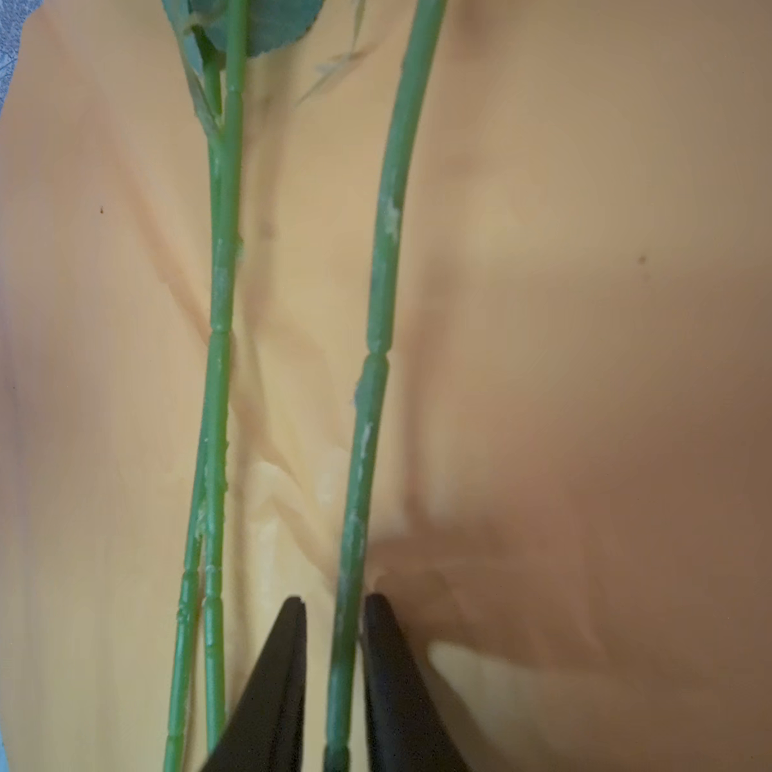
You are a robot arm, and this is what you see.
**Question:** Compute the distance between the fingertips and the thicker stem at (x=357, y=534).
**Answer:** 0.019 m

